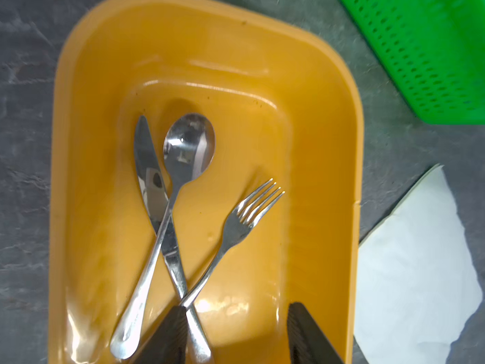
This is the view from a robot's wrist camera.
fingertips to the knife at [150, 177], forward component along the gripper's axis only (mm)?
88 mm
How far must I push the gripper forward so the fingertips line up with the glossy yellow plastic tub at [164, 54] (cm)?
10.0 cm
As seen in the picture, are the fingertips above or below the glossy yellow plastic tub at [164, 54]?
below
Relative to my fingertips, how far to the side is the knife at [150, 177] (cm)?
left: 5.6 cm
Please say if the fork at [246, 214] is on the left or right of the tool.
right
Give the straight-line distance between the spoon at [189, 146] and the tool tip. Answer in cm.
10.3 cm
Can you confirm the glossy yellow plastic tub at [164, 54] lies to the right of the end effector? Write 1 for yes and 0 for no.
0
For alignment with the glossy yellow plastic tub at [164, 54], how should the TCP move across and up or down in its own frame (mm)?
left: 40 mm, then up: 91 mm
